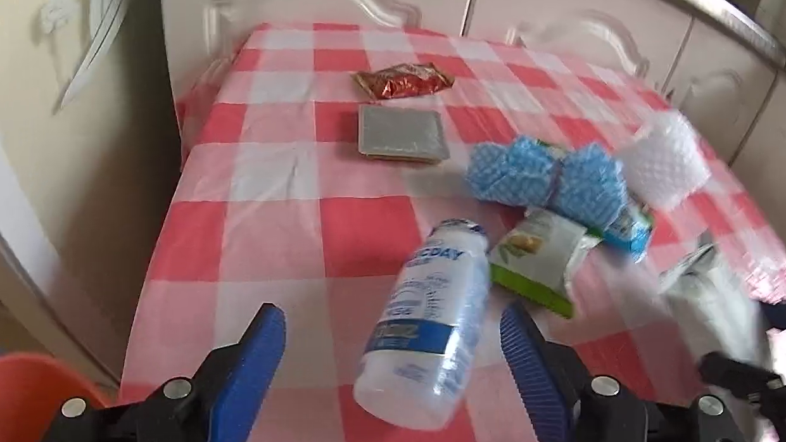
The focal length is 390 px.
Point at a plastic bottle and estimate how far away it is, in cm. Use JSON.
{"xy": [420, 349], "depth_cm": 12.8}
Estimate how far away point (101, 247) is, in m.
0.426
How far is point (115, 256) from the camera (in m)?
0.470
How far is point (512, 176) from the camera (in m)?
0.221
